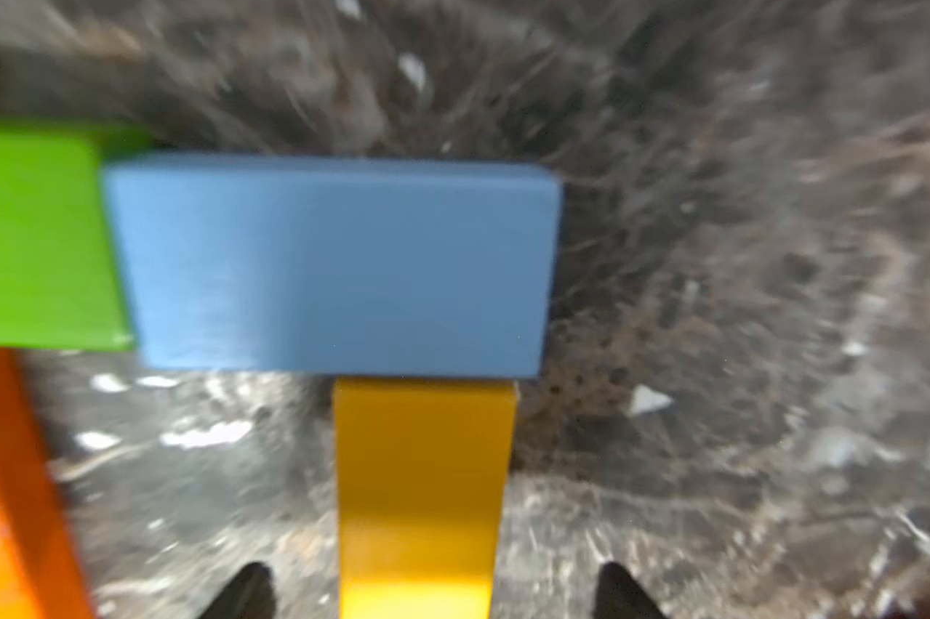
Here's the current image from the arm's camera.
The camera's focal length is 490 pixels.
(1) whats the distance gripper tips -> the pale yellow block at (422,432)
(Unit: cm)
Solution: 3.4
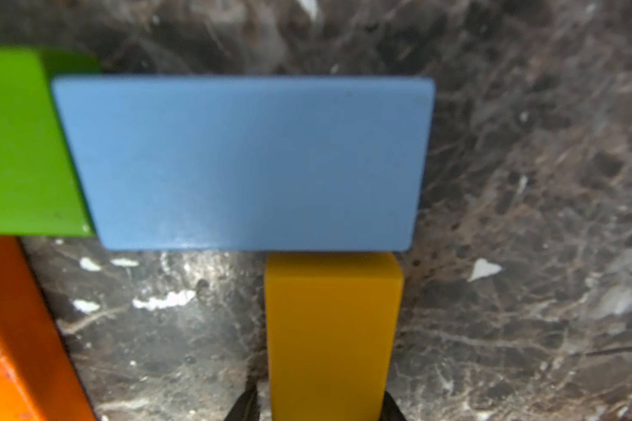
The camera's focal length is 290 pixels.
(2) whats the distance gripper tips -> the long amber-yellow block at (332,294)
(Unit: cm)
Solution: 5.3
